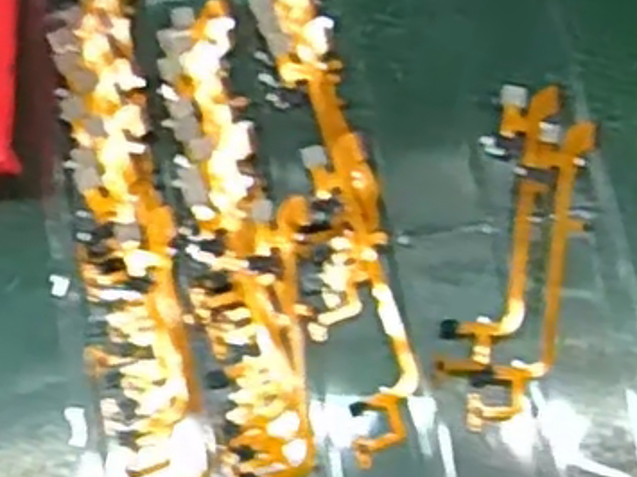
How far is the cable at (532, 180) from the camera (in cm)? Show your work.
Endpoints: (539, 88), (476, 346)
Real size ≈ 10.4 cm
Size in pixels = √((539 - 476)² + (346 - 88)²) = 266 px
Focal length ≈ 1090 px
Distance from the camera = focal length · real size / size in pixels = 1090 · 10.4 / 266 = 42.6 cm
